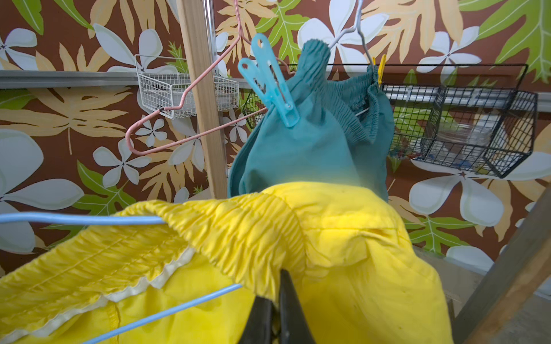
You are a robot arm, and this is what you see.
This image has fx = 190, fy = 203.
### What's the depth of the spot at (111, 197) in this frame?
About 22.8 in

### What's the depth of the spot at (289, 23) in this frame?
About 21.9 in

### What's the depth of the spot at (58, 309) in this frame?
About 5.4 in

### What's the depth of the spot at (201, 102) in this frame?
About 15.9 in

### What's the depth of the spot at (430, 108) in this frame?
About 17.5 in

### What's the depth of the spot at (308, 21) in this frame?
About 20.9 in

